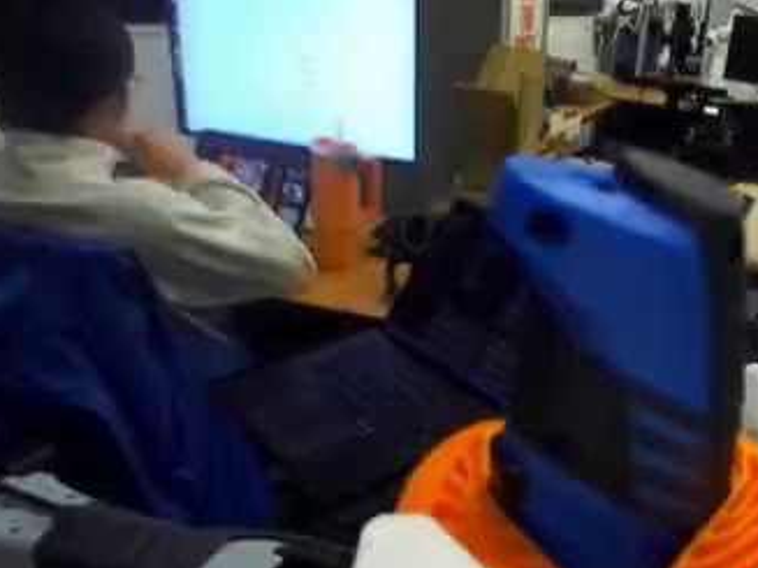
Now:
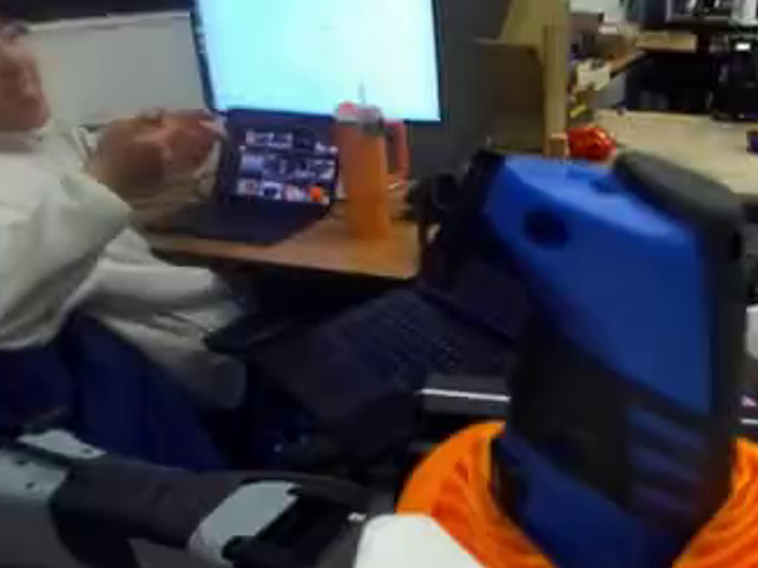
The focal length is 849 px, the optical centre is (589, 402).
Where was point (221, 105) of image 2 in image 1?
[194, 127]
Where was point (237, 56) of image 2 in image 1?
[214, 80]
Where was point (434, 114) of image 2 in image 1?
[409, 154]
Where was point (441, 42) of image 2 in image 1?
[421, 86]
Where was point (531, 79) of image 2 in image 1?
[505, 124]
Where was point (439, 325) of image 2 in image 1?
[406, 370]
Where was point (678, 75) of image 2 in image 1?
[645, 128]
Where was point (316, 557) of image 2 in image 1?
out of view
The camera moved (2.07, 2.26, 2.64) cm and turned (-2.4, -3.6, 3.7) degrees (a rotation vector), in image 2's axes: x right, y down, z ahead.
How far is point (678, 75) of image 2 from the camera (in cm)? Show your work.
In image 1: (645, 128)
Lens distortion: small
With the camera's turn undone = (645, 128) rotated by (2.4, 3.6, -3.7) degrees = (681, 82)
Shift in y = 82 - 75 = 7 px, too small to triangulate
Depth by eye: about 446.6 cm
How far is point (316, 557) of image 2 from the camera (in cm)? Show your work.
In image 1: out of view, so can't triangulate
Depth by eye: about 38.1 cm
